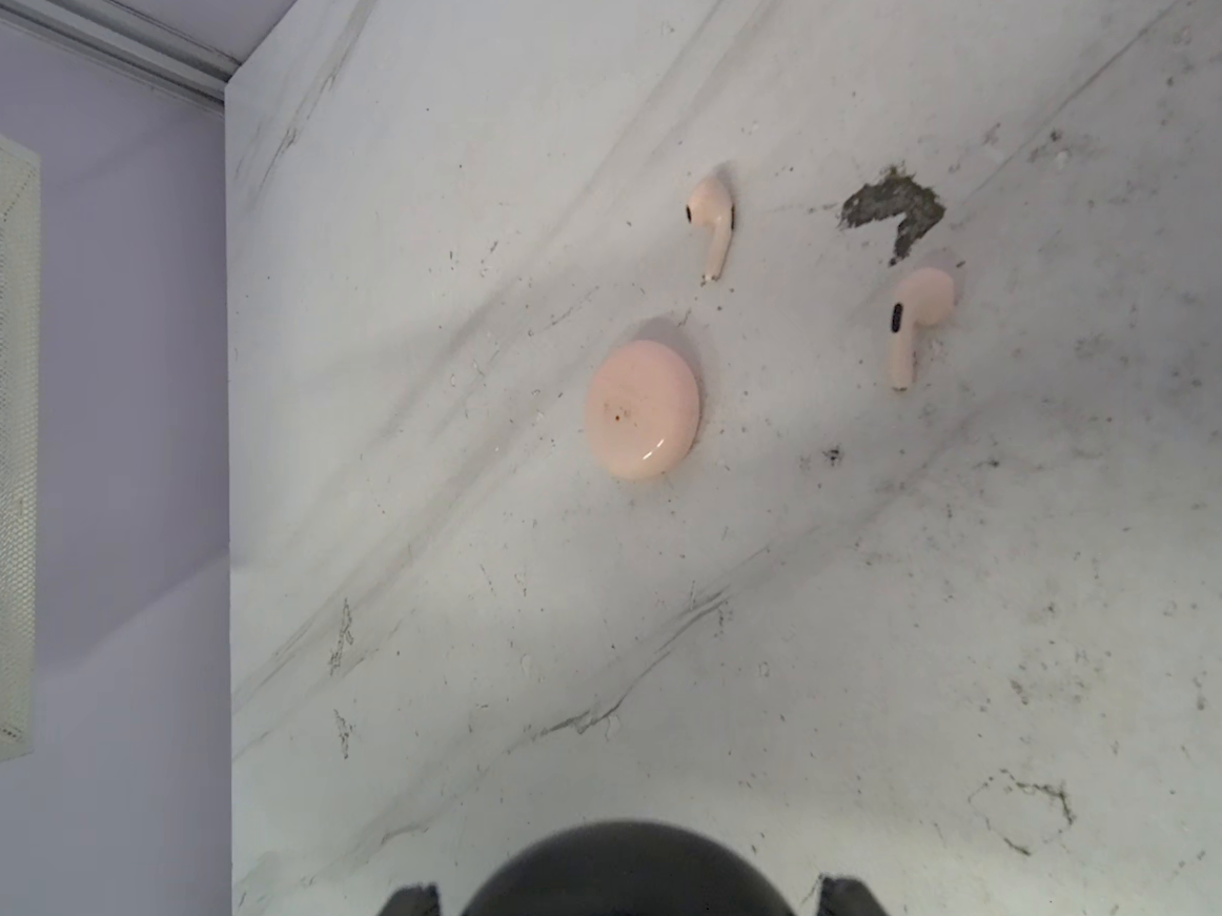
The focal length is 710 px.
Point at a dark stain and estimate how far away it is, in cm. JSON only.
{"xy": [891, 199], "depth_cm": 22.1}
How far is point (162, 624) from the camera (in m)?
0.560
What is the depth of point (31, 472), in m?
0.397
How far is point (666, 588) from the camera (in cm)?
27.6
